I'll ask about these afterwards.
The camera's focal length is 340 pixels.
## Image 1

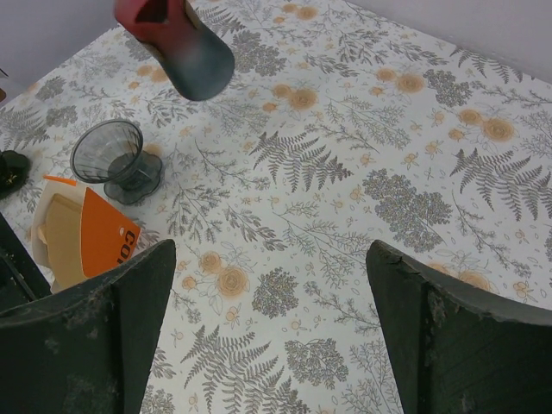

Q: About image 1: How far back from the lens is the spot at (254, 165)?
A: around 0.511 meters
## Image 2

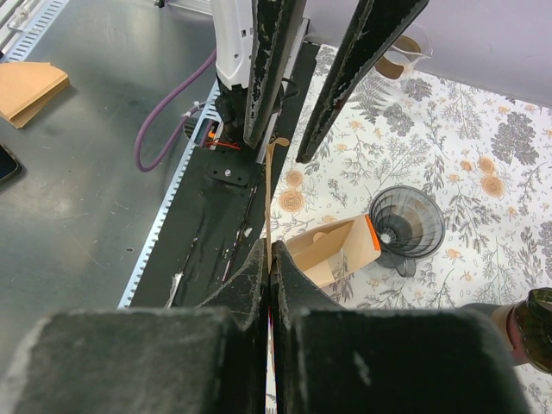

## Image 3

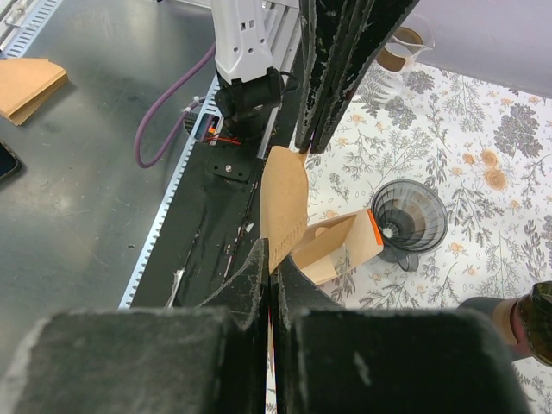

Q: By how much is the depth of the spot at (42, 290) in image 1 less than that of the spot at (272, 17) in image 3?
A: 0.194 meters
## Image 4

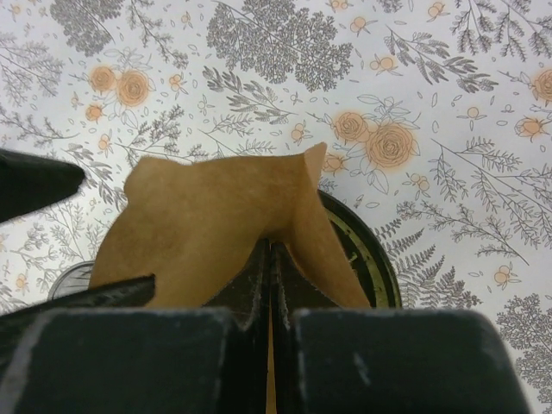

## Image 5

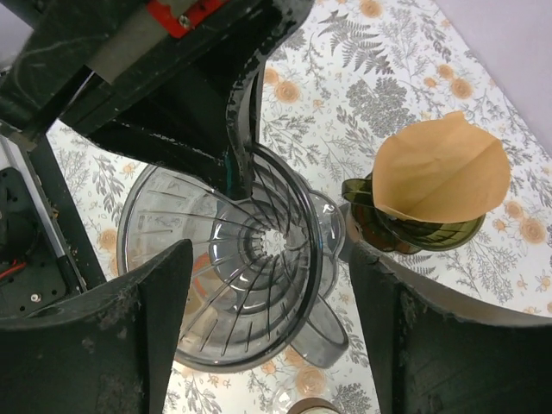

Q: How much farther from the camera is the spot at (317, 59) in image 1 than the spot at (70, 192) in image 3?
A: 0.077 meters
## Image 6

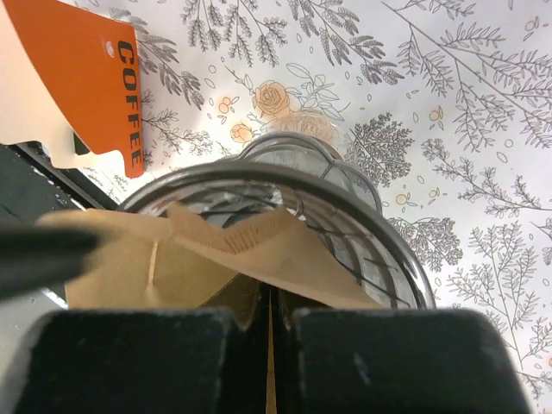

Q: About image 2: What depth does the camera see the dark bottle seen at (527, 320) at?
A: around 0.349 meters
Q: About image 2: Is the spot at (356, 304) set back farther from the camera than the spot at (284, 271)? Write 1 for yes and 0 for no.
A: 1
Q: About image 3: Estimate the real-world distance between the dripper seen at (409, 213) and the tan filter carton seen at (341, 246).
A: around 0.112 meters
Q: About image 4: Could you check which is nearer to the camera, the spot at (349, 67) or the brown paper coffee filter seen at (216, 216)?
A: the brown paper coffee filter seen at (216, 216)
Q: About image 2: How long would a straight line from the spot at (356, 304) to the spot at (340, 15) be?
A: around 0.559 meters
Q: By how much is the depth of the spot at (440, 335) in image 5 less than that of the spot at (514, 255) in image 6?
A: 0.220 meters
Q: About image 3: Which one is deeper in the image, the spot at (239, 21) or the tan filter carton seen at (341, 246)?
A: the tan filter carton seen at (341, 246)
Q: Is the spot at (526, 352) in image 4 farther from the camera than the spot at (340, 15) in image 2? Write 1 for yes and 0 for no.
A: 0
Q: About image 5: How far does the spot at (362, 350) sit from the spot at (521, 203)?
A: around 0.350 meters
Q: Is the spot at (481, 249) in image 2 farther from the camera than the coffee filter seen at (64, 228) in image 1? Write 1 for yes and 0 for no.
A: 1
